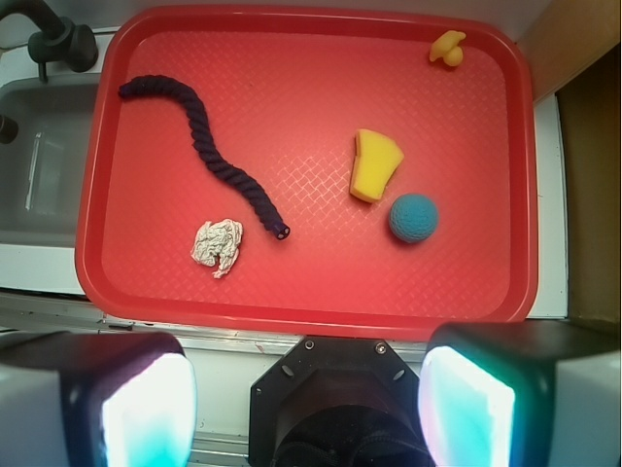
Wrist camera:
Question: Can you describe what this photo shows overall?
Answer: A red tray holds a dark twisted rope, a crumpled whitish wad, a yellow wedge-like block, a blue textured ball and a small yellow object. A grey sink with a dark faucet is to the left of the tray. Parts of the gripper, with bright glowing areas, are visible along the bottom edge.

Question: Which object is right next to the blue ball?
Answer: The yellow wedge-like block is next to the blue ball.

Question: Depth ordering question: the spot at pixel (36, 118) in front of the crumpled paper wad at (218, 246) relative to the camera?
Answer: No.

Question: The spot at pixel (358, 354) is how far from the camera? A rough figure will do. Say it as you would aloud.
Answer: Twenty-eight centimetres.

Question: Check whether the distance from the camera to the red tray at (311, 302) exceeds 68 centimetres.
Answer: No.

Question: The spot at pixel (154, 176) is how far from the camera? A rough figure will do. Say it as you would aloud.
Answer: Thirty-one centimetres.

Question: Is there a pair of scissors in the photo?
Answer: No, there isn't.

